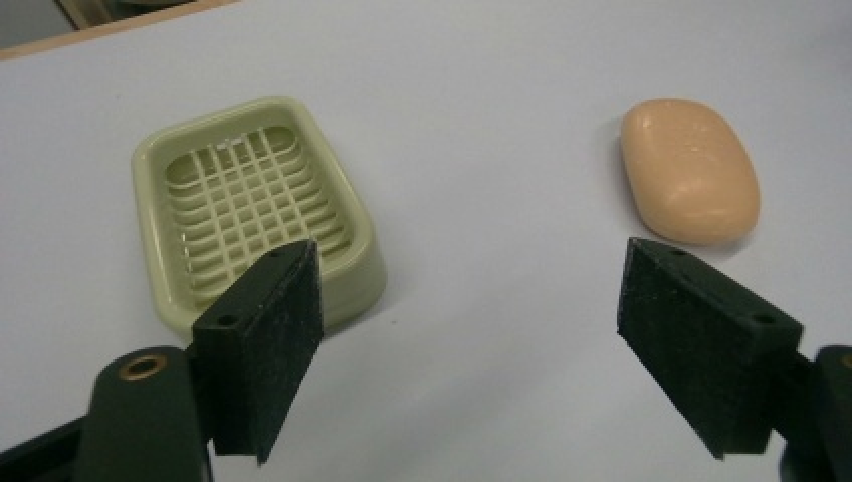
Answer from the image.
> Suppose a fan blew on the soap from the side that faces the centre of the picture. Which way would it get pushed, left or right?
right
> To reach the soap from the image centre, should the gripper move towards or away from the image's right edge?
towards
> Which direction, left or right, would you tug the dish at x=254, y=213 to get it nearer the middle of the image?
right
